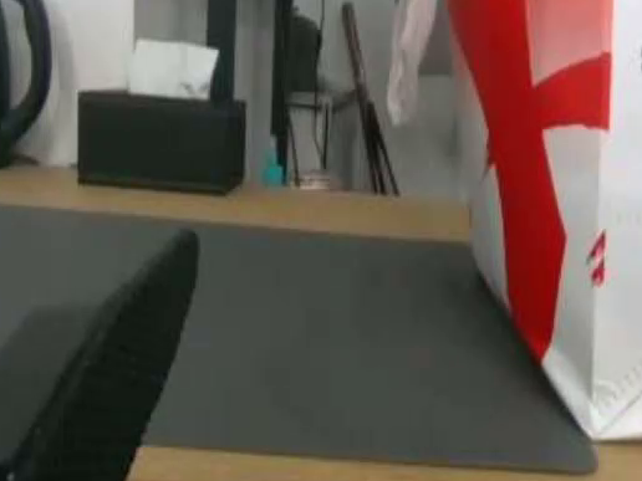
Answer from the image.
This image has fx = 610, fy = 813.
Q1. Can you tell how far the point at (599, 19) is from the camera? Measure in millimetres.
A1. 288mm

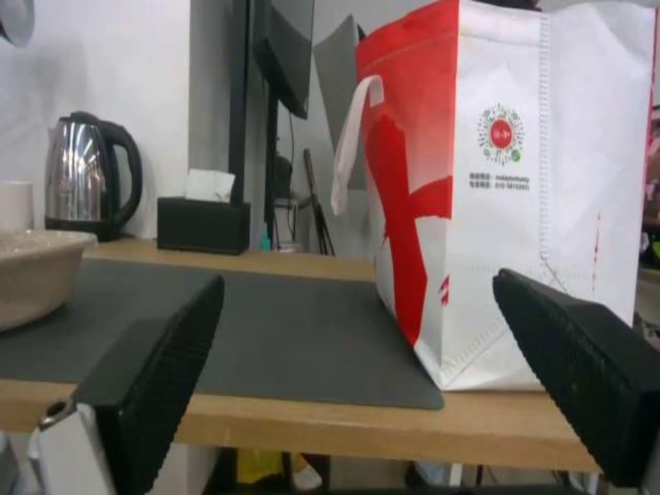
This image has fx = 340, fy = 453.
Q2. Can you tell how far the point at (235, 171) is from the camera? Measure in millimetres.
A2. 1003mm

